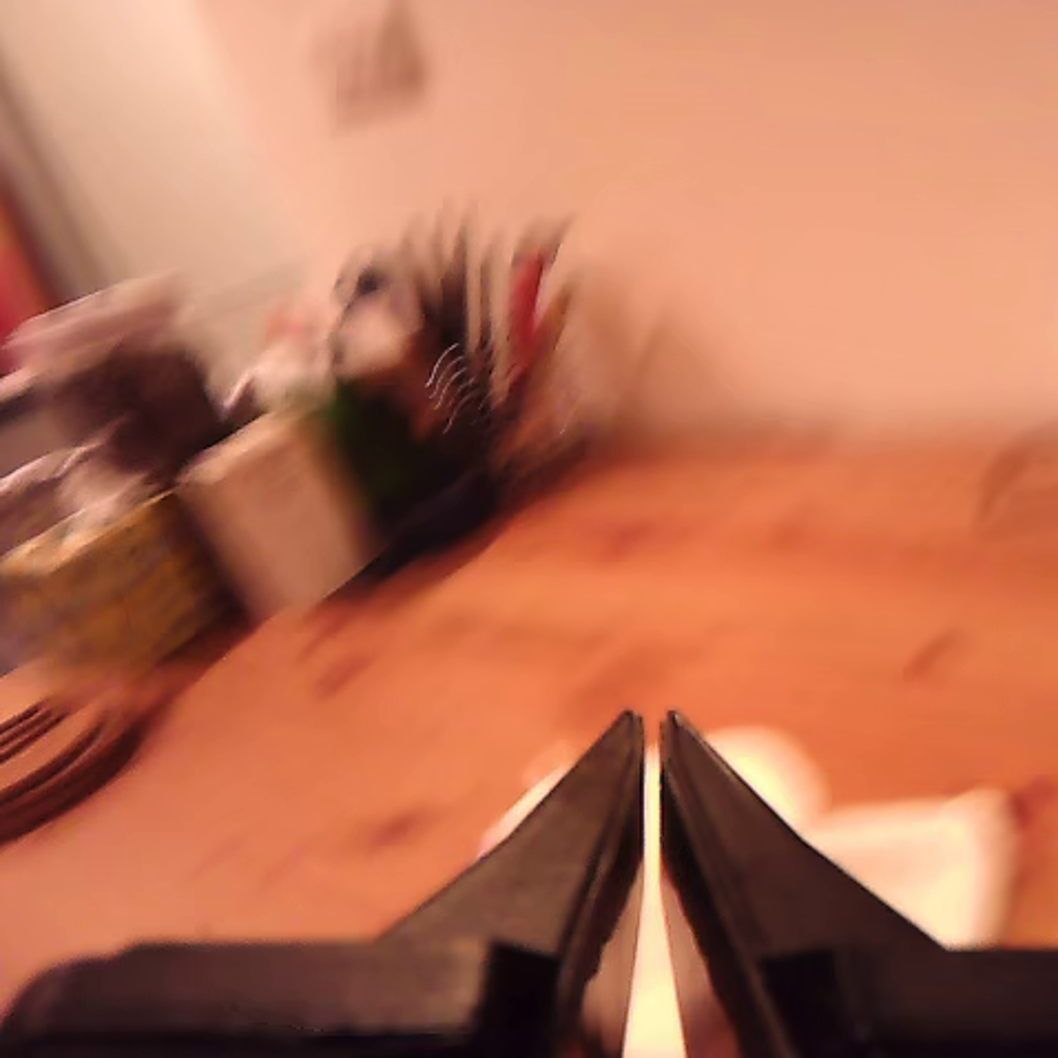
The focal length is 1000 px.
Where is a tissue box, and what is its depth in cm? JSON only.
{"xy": [120, 592], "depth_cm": 87.9}
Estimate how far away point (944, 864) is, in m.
0.430
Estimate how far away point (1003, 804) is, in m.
0.458
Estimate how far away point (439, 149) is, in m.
1.032
